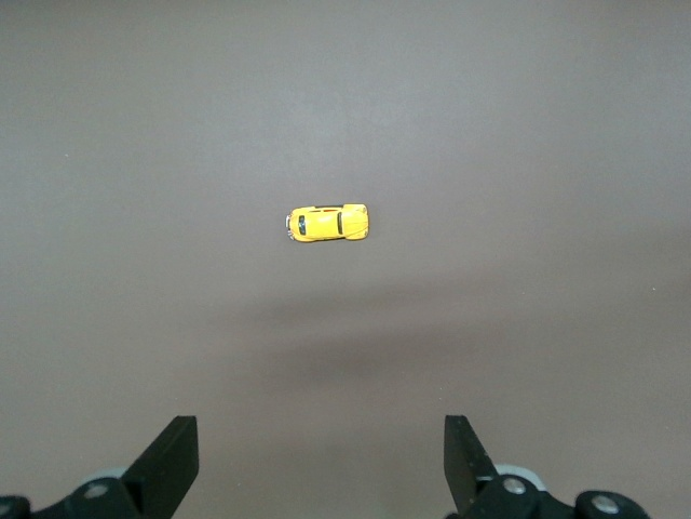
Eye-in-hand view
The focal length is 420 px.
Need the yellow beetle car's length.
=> 110 mm
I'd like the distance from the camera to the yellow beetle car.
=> 554 mm
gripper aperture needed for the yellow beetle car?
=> 45 mm
